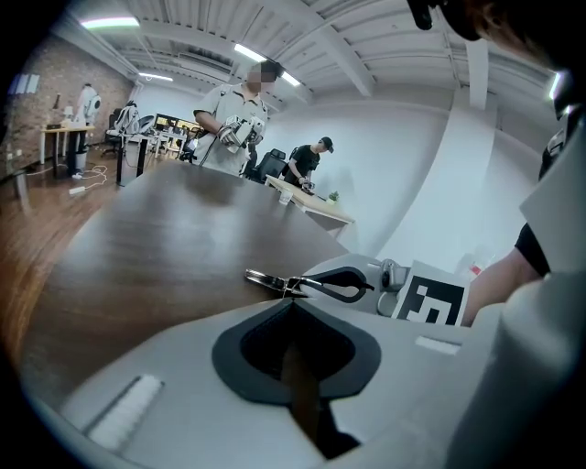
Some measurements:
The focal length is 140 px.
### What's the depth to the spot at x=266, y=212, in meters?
0.55

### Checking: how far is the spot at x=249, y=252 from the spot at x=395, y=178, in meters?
1.94

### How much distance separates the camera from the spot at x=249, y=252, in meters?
0.30

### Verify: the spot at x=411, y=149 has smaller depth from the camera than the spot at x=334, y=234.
yep

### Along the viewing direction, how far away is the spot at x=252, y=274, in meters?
0.23

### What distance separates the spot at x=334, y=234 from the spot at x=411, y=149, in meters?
1.60

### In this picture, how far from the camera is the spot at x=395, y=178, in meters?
1.46

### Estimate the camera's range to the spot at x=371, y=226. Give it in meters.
1.68

